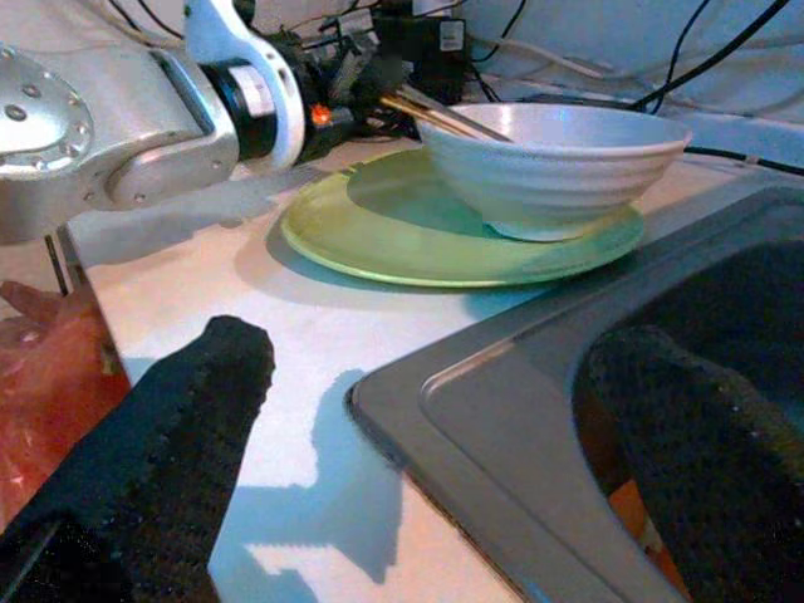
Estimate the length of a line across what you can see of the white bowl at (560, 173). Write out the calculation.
Physical size ≈ 11.8 cm
Opposite edges: (436, 167), (658, 178)
Size in the image = √((658 − 436)² + (178 − 167)²) = 222 px
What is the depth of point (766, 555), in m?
0.06
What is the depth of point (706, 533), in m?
0.07
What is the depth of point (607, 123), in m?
0.33
